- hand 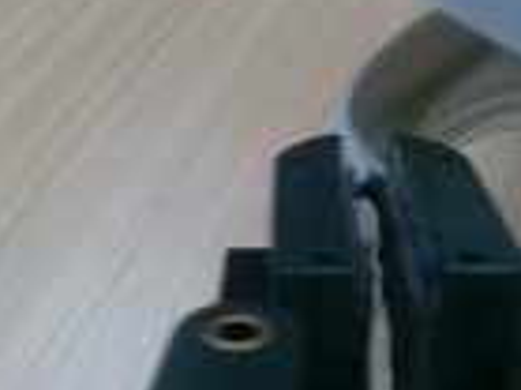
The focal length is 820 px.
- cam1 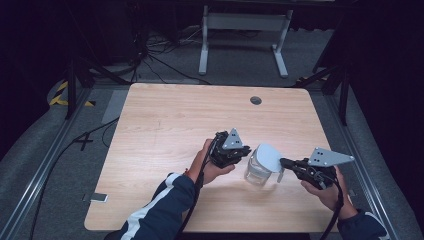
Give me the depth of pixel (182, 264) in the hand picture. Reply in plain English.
25.1 cm from the camera.
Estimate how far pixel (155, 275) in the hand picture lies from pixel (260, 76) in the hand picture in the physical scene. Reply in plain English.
That's roughly 9.4 cm.
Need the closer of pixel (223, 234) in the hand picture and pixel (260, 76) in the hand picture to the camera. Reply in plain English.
That's pixel (223, 234) in the hand picture.
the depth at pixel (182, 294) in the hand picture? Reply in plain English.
Depth: 24.4 cm.
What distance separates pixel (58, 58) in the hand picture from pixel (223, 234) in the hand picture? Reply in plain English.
Roughly 11.6 cm in a straight line.
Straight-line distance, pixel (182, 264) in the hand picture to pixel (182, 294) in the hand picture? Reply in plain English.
That's roughly 1.1 cm.
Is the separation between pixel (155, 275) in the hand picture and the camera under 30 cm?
yep
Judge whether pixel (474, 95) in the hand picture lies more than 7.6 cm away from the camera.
yep
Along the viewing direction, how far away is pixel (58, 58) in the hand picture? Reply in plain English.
About 32.5 cm from the camera.
